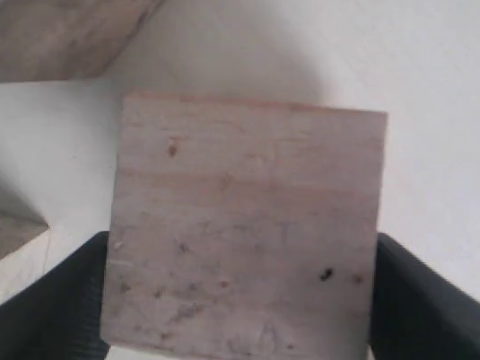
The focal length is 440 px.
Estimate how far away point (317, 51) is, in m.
0.156
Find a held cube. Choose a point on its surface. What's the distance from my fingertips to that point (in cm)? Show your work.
Where the fingertips would meet: pixel (237, 259), depth ≈ 12.0 cm
Held cube: pixel (245, 231), depth ≈ 10.0 cm
Forward = object depth - fingertip depth = 10.0 - 12.0 = -2.0 cm
Right of the fingertips ≈ 0.2 cm
Down from the fingertips ≈ -1.2 cm
Total distance = √(forward² + right² + down²) = √((-2.0)² + 0.2² + (-1.2)²) = 2.3 cm
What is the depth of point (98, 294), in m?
0.100
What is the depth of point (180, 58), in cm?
16.3
